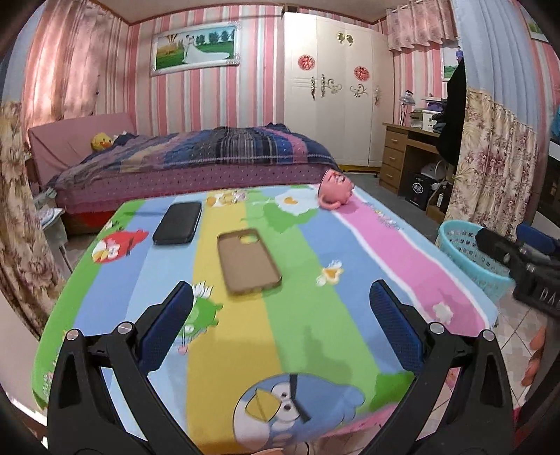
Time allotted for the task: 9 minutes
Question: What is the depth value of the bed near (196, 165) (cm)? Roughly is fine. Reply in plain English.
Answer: Estimated at 113 centimeters.

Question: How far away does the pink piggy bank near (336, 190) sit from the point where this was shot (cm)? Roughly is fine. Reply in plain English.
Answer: It's about 49 centimeters away.

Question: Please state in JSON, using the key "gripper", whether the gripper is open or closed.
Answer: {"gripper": "open"}

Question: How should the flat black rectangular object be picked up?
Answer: Gently, by its opposite edges.

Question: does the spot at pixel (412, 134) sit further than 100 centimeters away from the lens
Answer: Yes

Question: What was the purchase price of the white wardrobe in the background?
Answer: The photo cannot show that.

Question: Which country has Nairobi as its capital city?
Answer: Kenya.

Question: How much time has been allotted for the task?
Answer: The time allotted for the task is 9 minutes.

